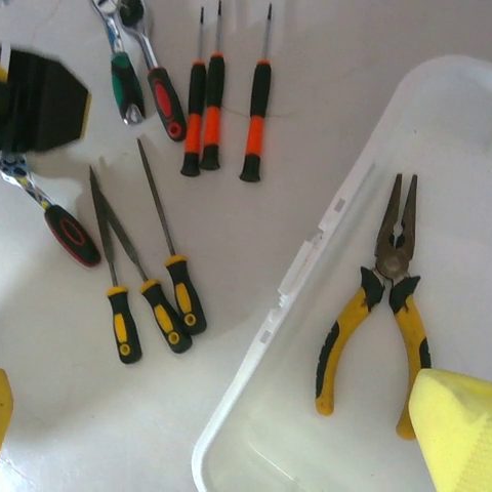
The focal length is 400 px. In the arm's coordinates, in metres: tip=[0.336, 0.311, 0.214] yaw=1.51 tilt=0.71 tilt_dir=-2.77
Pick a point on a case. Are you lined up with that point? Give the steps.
Case: at (310, 261)
Where the gripper would land if lowered straight down: (306, 341)
Error right in the picture ≈ 0.011 m
Error up in the picture ≈ 0.046 m
Picture right, in the arm's axes = (cos(yaw), sin(yaw)) = (cos(1.51), sin(1.51)) = (0.061, 0.998)
Picture up, in the arm's axes = (-sin(yaw), cos(yaw)) = (-0.998, 0.061)
Move = error right × picture right + error up × picture up = 0.011 × (0.061, 0.998) + 0.046 × (-0.998, 0.061) = (-0.045, 0.014) m
Goal = tip + move = (0.336, 0.311) + (-0.045, 0.014) = (0.291, 0.325) m
Length of the move = √((-0.045)² + 0.014²) = 0.047 m
Lined up (within 0.02 m)? 0.047 ≥ 0.02, so no
